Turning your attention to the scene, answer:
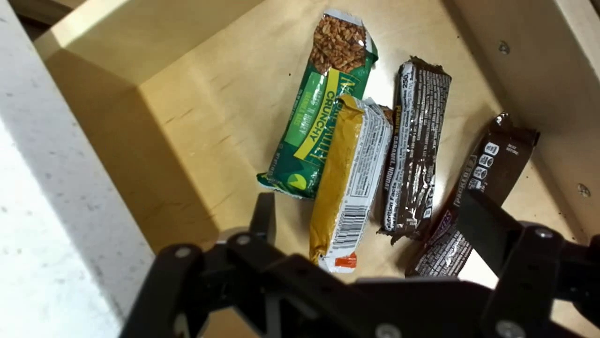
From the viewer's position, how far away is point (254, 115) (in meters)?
0.27

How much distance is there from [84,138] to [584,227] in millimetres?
311

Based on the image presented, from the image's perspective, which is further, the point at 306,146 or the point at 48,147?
the point at 306,146

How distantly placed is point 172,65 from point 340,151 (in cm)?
16.2

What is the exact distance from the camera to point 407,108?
22.7 centimetres

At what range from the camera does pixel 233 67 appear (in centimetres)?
26.9

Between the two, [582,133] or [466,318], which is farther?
[582,133]

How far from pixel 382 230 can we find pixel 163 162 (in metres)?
0.18

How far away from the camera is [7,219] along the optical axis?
0.13 meters

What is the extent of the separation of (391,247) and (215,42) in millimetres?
210

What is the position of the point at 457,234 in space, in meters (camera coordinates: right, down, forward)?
(0.102, 0.045, 0.226)

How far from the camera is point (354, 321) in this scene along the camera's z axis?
0.07 metres

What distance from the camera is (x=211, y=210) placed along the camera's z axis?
28.2 centimetres

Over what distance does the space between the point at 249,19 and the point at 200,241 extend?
0.600ft

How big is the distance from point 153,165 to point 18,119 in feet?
0.50

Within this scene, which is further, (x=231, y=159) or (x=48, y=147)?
(x=231, y=159)

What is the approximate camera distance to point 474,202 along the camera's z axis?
145 mm

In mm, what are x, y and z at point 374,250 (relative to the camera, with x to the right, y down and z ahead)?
(55, 66, 265)

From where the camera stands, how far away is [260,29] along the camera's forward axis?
263 millimetres

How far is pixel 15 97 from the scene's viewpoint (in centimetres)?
13.7

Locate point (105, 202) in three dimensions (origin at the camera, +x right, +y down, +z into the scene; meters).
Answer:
(-0.088, 0.016, 0.152)

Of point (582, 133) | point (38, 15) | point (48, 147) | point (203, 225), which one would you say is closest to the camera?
point (48, 147)

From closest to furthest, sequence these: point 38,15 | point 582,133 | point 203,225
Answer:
point 582,133, point 38,15, point 203,225
